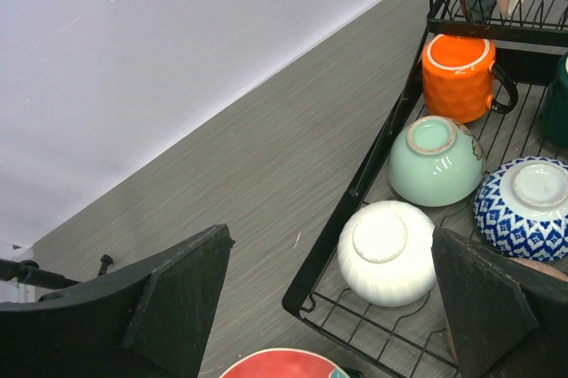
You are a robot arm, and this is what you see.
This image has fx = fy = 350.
> If the image were cropped to keep only x < width / 2, would the orange mug be cut out?
Yes.
> Sweeping sideways from the photo's centre, which direction gets you to the orange mug before you hit the edge, right or left?
Right.
